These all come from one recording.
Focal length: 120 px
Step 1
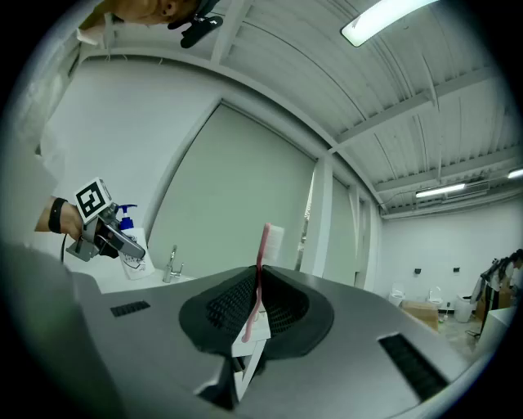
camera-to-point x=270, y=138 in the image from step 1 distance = 142 centimeters
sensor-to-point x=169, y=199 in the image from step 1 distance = 85 centimeters
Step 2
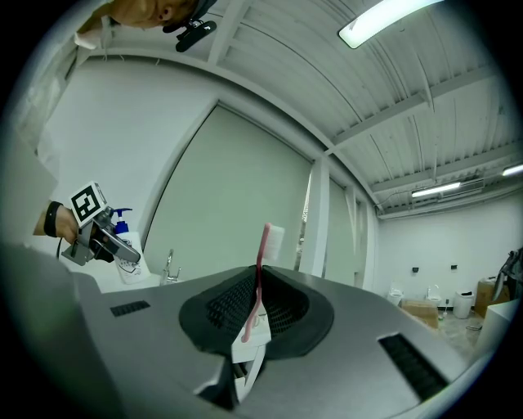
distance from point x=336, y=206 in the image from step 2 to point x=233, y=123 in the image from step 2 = 196 centimeters
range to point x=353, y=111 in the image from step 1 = 112 centimeters
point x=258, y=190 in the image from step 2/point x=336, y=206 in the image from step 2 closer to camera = point x=258, y=190 in the image from step 2
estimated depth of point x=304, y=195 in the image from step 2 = 158 centimeters
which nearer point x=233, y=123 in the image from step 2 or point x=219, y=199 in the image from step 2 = point x=219, y=199 in the image from step 2
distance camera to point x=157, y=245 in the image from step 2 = 73 centimeters
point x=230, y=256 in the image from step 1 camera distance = 101 centimeters
